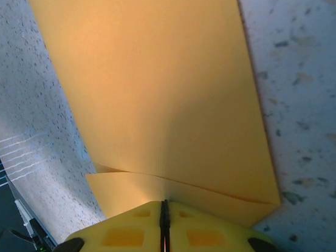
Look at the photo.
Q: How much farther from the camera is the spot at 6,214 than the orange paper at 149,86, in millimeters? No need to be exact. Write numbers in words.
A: five hundred thirty-nine millimetres
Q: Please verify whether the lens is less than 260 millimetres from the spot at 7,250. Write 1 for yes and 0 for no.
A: 0
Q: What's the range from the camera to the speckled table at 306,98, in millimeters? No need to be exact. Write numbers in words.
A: forty-six millimetres
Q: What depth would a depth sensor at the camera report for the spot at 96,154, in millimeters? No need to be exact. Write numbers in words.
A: one hundred twenty-seven millimetres
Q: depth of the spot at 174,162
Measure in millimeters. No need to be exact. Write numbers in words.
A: eighty-two millimetres
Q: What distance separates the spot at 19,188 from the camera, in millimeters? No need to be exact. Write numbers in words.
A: four hundred sixty-five millimetres
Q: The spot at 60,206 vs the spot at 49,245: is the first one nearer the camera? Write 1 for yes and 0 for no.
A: 1
